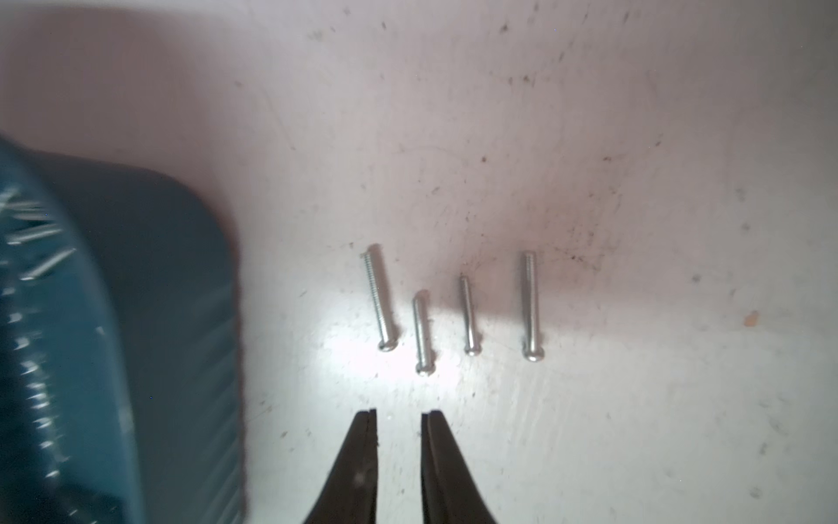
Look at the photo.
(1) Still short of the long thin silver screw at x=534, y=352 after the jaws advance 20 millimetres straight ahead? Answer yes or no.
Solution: Yes
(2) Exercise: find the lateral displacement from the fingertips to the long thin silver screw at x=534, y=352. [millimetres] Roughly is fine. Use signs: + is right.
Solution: +53
